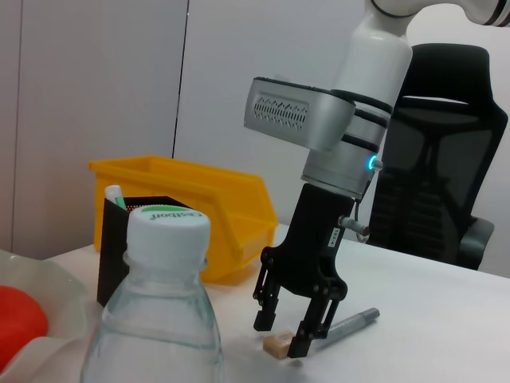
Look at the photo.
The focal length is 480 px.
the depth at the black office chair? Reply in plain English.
The estimated depth of the black office chair from the camera is 1.727 m.
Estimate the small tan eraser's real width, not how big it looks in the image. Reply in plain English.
The true width of the small tan eraser is 0.025 m.
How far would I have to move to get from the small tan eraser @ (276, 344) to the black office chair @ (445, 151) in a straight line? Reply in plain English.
In the real scene, the small tan eraser and the black office chair are separated by 1.480 m, point to point.
